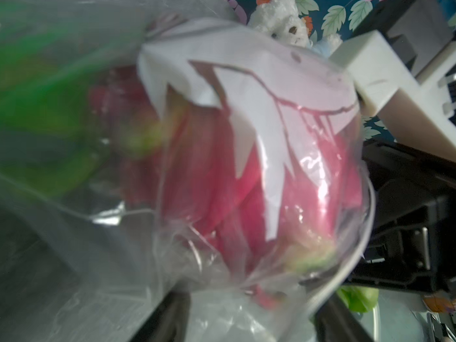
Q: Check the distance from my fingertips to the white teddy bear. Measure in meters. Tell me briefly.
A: Around 0.44 m to the white teddy bear.
